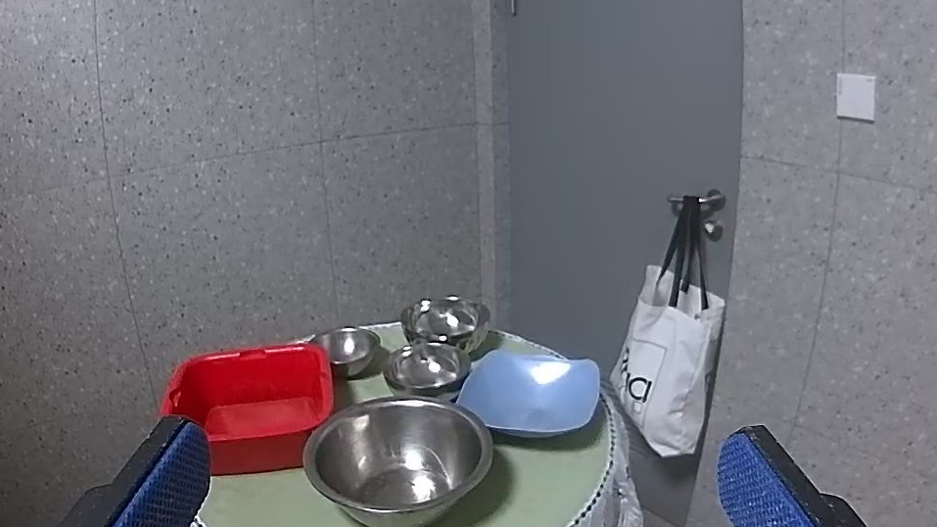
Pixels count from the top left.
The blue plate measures 21.0 centimetres across.
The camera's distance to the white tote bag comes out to 152.1 centimetres.
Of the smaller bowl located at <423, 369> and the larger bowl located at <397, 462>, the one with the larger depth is the smaller bowl.
